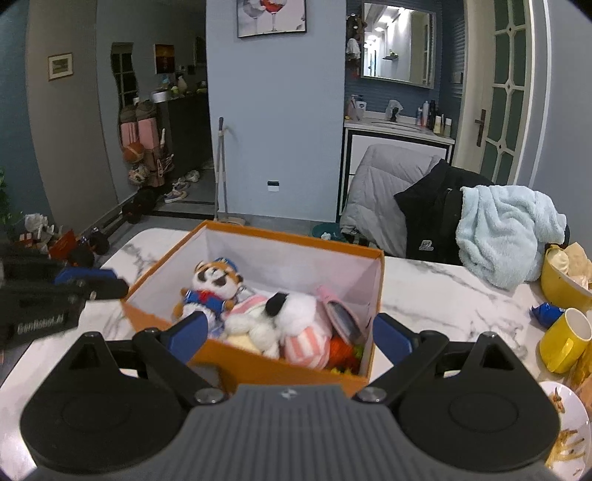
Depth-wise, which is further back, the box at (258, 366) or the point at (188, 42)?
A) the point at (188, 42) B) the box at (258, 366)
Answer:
A
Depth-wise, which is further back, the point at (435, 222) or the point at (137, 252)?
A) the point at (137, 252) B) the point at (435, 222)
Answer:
B
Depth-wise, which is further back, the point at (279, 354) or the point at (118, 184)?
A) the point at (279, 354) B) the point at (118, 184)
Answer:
B
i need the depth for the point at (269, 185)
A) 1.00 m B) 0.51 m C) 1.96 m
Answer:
C
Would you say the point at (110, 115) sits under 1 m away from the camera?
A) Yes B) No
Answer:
B
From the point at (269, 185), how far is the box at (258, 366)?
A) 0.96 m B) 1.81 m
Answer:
B
